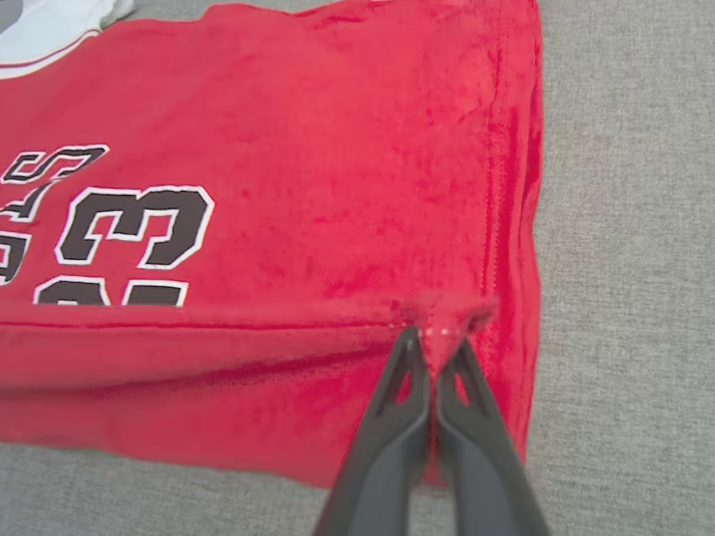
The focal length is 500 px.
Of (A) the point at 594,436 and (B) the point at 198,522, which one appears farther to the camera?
(B) the point at 198,522

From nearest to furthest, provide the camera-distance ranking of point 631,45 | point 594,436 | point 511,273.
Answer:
1. point 594,436
2. point 511,273
3. point 631,45

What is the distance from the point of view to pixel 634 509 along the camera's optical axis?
13.5cm

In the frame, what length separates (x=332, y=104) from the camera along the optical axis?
0.244 meters

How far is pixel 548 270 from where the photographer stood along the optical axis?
0.576ft

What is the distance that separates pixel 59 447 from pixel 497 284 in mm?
188

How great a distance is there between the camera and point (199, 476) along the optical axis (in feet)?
0.604

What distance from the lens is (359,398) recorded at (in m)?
0.151

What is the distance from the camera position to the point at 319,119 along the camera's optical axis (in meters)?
0.240

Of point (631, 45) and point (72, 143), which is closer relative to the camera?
point (631, 45)

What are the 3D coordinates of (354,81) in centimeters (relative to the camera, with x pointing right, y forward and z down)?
(0.0, 24.9, -9.2)

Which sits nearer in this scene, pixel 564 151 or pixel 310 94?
pixel 564 151

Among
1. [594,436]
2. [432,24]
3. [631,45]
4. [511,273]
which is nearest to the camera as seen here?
[594,436]

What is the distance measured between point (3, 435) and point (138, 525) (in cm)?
7.9

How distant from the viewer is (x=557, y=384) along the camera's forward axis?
15.7cm

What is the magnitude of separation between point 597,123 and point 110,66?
0.278m

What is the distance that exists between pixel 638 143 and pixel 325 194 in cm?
13.1

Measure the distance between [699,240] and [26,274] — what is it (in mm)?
296

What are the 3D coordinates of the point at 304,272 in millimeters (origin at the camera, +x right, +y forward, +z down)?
(-20, 202, 2)

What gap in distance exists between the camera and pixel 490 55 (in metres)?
0.231

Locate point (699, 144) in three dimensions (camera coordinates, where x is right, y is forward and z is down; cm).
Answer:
(13.5, 18.2, -5.0)

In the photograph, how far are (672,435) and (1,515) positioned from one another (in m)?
0.257

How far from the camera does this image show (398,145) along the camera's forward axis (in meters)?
0.221
